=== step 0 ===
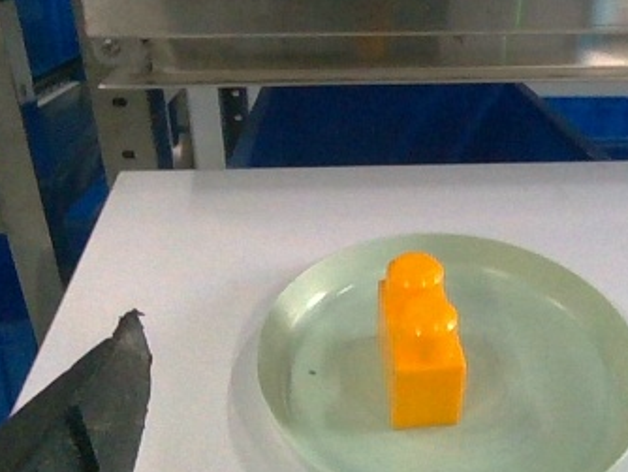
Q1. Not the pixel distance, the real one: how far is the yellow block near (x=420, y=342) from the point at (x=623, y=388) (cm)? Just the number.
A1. 10.4

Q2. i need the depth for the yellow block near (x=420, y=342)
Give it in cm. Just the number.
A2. 31.9

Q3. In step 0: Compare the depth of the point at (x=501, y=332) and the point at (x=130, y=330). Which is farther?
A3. point at (x=501, y=332)

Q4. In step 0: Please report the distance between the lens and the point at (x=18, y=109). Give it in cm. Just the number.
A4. 61.6

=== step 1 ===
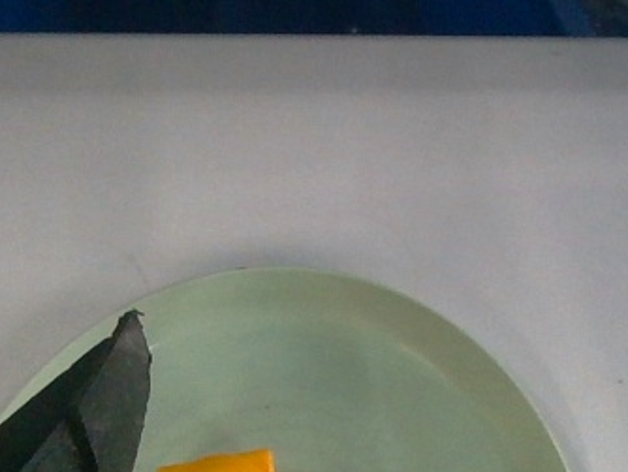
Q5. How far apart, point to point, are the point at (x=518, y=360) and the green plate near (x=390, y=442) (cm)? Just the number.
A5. 5.7

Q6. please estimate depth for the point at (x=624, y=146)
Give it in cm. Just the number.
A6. 31.9

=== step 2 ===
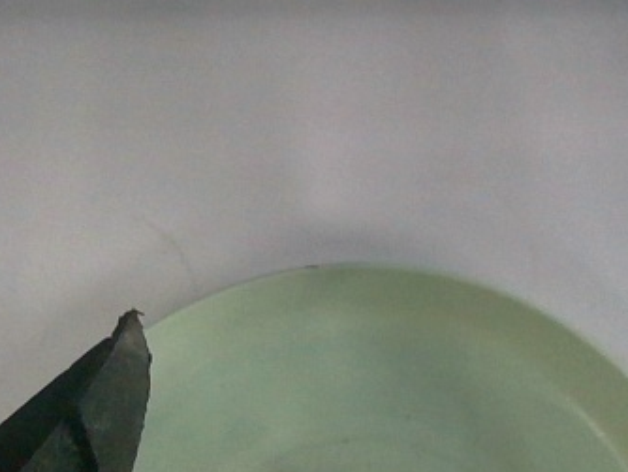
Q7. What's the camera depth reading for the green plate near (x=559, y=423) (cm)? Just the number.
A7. 19.3

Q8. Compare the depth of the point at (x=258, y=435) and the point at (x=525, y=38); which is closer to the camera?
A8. point at (x=258, y=435)

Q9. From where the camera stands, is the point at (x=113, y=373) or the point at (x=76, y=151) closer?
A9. point at (x=113, y=373)

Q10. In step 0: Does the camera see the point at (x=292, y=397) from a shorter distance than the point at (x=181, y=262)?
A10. Yes

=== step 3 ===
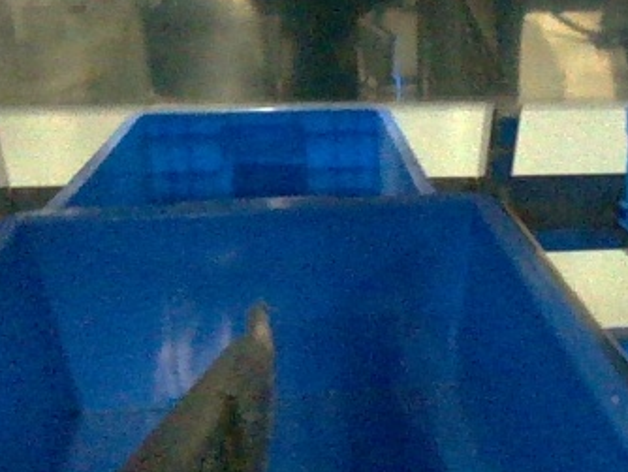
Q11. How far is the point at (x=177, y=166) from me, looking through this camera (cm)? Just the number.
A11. 100.0

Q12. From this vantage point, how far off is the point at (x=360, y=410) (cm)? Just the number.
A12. 61.3

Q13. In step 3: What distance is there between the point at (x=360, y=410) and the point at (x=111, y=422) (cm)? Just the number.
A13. 19.4

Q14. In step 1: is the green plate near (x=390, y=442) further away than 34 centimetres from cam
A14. No

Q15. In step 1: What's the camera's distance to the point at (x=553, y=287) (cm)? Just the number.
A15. 28.2

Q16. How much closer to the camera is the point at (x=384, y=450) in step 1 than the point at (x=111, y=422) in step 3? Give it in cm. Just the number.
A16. 37.3

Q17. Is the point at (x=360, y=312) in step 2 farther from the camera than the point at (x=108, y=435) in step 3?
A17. No

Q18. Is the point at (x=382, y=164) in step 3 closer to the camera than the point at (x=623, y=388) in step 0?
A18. No

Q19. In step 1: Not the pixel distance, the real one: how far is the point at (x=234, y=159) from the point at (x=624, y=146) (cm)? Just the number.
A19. 16.8

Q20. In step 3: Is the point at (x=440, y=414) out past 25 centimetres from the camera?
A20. Yes

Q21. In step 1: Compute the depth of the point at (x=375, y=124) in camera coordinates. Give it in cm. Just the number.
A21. 30.7

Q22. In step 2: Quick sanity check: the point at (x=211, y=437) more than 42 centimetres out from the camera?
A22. No

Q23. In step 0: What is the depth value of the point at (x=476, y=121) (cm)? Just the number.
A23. 102.2

